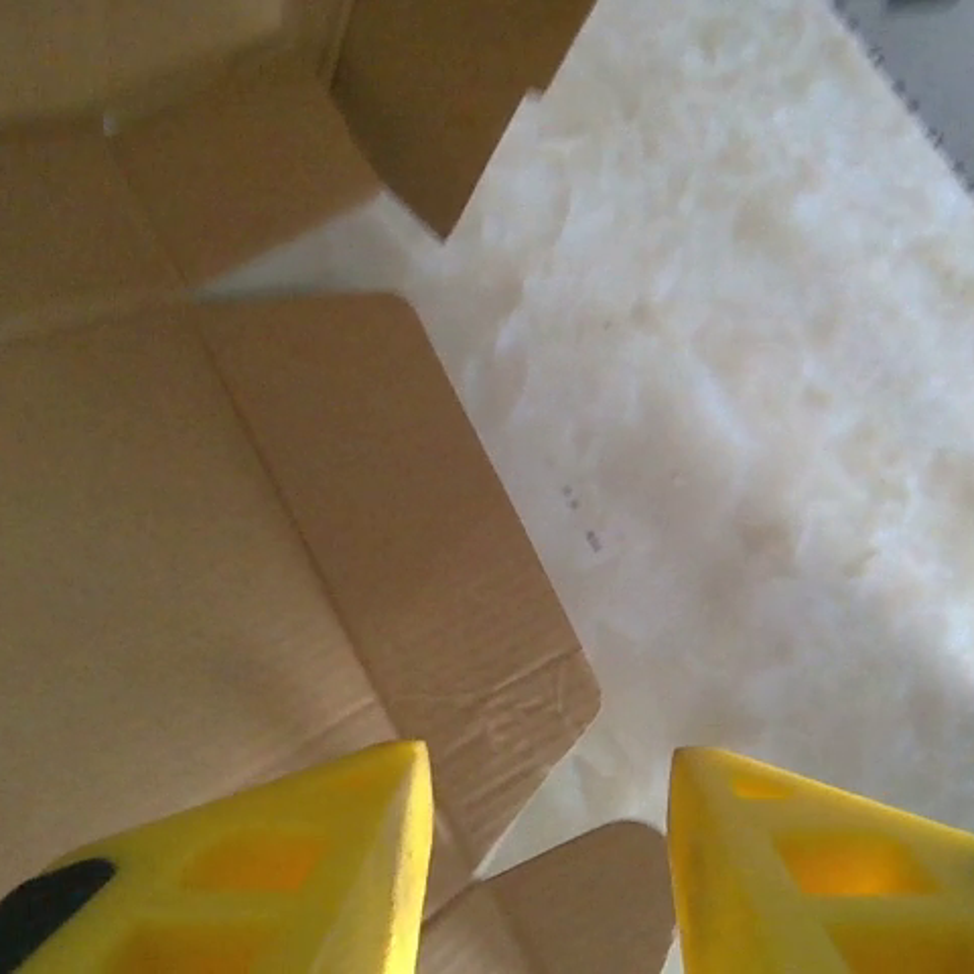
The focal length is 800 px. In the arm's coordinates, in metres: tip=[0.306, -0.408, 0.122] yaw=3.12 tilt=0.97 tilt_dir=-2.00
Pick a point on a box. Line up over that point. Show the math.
Box: at (222, 552)
Spot straight below the gripper: (317, 803)
Error right in the image: about -0.029 m
Error up in the image: about 0.052 m
Image right, in the arm's axes = (cos(yaw), sin(yaw)) = (cos(3.12), sin(3.12)) = (-1.000, 0.022)
Image up, in the arm's axes = (-sin(yaw), cos(yaw)) = (-0.022, -1.000)
Move = error right * image right + error up * image up = -0.029 * (-1.000, 0.022) + 0.052 * (-0.022, -1.000) = (0.028, -0.053) m
New position = tip + move = (0.306, -0.408) + (0.028, -0.053) = (0.334, -0.461) m
Distance to move = sqrt(0.028^2 + (-0.053)^2) = 0.060 m
Lined up to begin with (within 0.02 m)? 0.060 >= 0.02, so no
